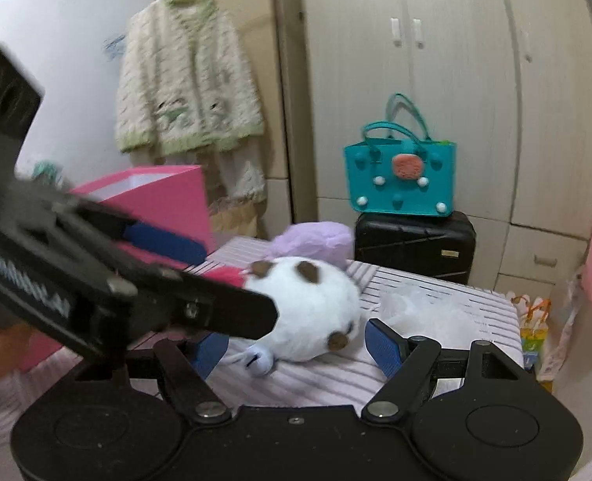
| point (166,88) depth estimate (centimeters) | 82.3 |
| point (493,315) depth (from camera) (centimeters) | 21.2 |
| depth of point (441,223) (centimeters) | 73.1 |
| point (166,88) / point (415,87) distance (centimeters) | 80.4 |
